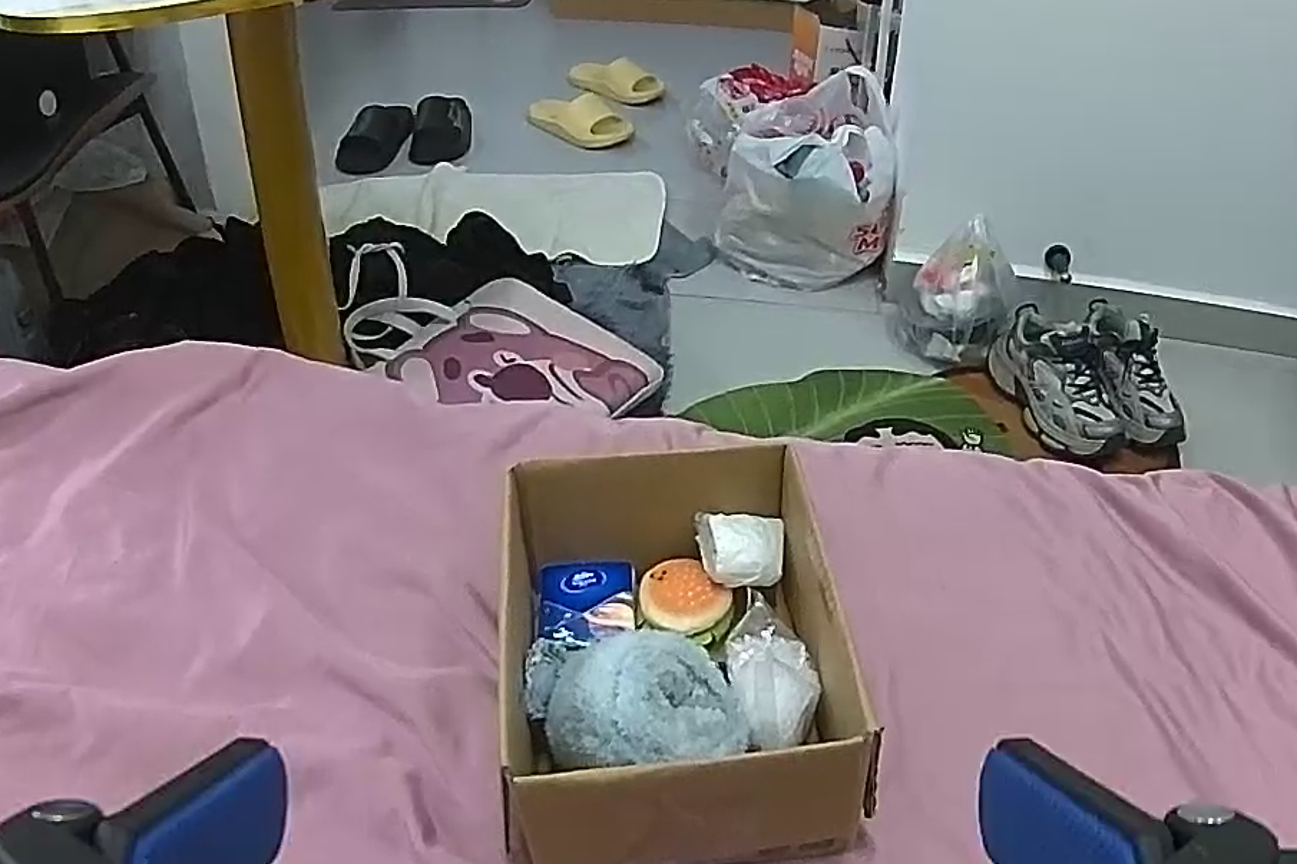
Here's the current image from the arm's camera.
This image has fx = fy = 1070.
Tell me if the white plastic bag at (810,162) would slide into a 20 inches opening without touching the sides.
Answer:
Yes
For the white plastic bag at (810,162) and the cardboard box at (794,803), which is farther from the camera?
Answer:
white plastic bag
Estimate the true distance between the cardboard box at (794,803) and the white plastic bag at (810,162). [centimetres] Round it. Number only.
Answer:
117
